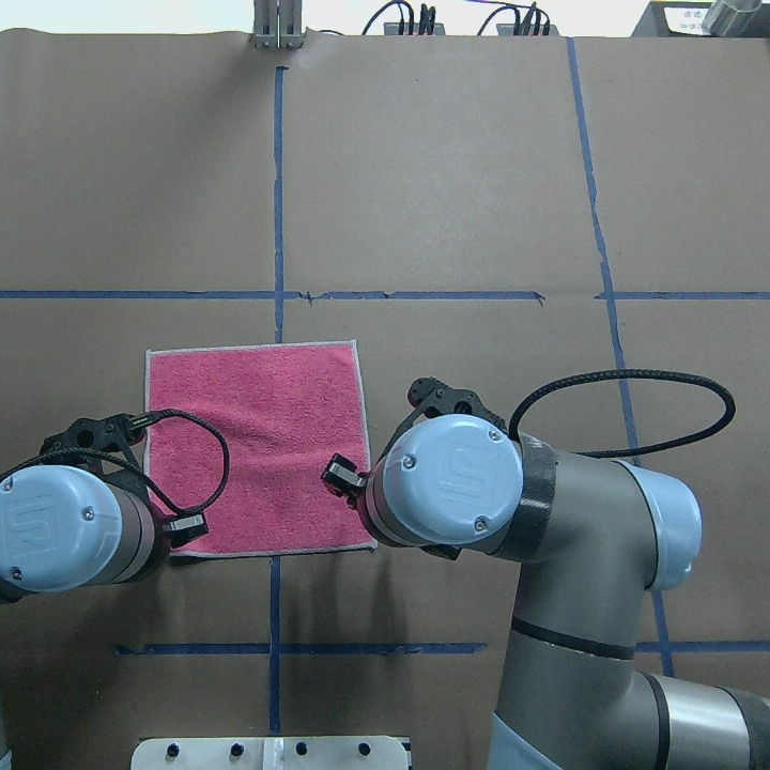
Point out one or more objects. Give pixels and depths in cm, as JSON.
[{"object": "grey aluminium post", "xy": [277, 24], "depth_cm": 98.9}]
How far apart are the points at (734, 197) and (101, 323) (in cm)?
80.7
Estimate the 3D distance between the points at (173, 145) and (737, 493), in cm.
78.9
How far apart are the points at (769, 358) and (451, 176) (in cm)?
43.4
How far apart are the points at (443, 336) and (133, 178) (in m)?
0.44
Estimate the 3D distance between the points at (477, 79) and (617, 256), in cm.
31.2
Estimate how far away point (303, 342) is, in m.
0.87
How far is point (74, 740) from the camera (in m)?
0.73
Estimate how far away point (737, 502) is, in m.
0.82
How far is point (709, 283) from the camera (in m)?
0.90
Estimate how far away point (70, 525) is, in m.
0.45
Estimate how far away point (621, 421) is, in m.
0.85
